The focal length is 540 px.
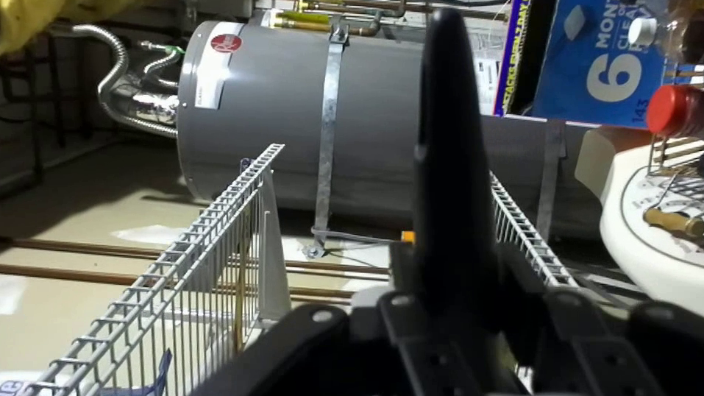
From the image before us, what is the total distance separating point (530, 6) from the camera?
84.6cm

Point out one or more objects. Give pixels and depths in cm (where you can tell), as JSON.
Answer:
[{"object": "bottom shelf", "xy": [535, 239], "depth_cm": 63.1}, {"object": "higher wire shelf", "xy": [200, 239]}, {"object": "dark upright bar", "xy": [450, 143], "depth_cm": 14.3}]

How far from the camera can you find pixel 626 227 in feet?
2.401

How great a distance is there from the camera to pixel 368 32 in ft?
4.857

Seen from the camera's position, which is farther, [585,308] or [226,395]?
[585,308]

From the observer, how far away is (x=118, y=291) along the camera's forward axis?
3.474ft

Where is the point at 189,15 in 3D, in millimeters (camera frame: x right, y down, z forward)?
(-633, -709, 2133)

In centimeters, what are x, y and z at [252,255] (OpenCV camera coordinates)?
(-16.9, 9.8, 92.1)

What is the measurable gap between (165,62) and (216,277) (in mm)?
932

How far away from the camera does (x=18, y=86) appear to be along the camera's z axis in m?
1.702

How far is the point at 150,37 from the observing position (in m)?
1.937

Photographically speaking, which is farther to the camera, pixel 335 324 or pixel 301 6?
pixel 301 6

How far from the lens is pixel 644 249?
2.219 ft

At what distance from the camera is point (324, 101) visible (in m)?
1.249

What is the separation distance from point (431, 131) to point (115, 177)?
1.815 meters

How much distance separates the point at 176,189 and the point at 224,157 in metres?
0.502

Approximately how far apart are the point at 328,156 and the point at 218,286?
2.006ft

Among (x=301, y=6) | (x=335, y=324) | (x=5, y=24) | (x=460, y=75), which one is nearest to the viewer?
(x=335, y=324)
